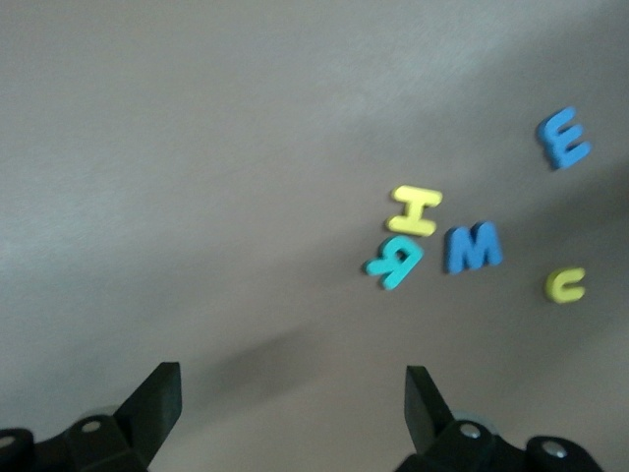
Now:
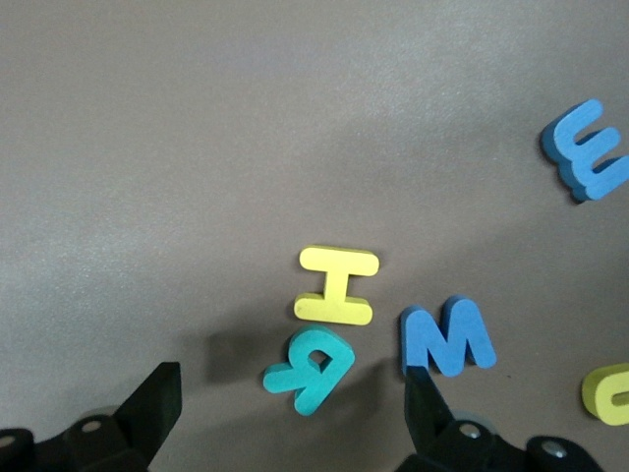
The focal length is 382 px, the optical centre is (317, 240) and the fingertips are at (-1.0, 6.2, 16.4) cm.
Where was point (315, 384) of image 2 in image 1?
[398, 270]
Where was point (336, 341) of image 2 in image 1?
[411, 245]
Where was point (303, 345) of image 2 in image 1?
[391, 247]
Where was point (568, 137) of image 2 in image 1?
[554, 129]
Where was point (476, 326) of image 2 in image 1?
[492, 239]
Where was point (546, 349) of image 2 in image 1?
[529, 256]
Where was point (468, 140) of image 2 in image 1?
[495, 127]
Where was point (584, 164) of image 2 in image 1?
[561, 146]
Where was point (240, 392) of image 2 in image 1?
[348, 276]
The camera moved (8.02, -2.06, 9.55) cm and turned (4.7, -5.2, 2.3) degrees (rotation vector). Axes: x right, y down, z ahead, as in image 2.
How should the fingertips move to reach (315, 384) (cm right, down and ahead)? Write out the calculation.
In image 1: (398, 270)
Lens distortion: small
Without the rotation = (398, 270) rotated by (-4.7, 5.2, -2.3) degrees = (438, 299)
Shift in x = 438 - 315 = 123 px
Pixels from centre = 438 - 317 = 121 px
Depth = (focal length * move right - pixels from centre * move ahead) / shift = (382 * 8.02 - 121 * 9.55) / 123 = (3063.64 - 1155.55) / 123 = 1908.09 / 123 = 15.5 cm
Right of the camera = (x - centre x) * depth / focal length = (315 - 317) * 15.5 / 382 = -0.1 cm
Down from the camera = (y - centre y) * depth / focal length = (384 - 240) * 15.5 / 382 = 5.8 cm
Offset = (right, down, depth) - fingertips = (-0.1, 5.8, 15.5) - (-1.0, 6.2, 16.4) = (0.9, -0.4, -0.9) cm
Between the fingers? yes
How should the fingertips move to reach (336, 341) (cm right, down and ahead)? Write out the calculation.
In image 1: (411, 245)
Lens distortion: small
Without the rotation = (411, 245) rotated by (-4.7, 5.2, -2.3) degrees = (450, 272)
Shift in x = 450 - 336 = 114 px
Pixels from centre = 450 - 317 = 133 px
Depth = (focal length * move right - pixels from centre * move ahead) / shift = (382 * 8.02 - 133 * 9.55) / 114 = (3063.64 - 1270.15) / 114 = 1793.49 / 114 = 15.7 cm
Right of the camera = (x - centre x) * depth / focal length = (336 - 317) * 15.7 / 382 = 0.8 cm
Down from the camera = (y - centre y) * depth / focal length = (341 - 240) * 15.7 / 382 = 4.2 cm
Offset = (right, down, depth) - fingertips = (0.8, 4.2, 15.7) - (-1.0, 6.2, 16.4) = (1.8, -2.0, -0.7) cm
Between the fingers? no
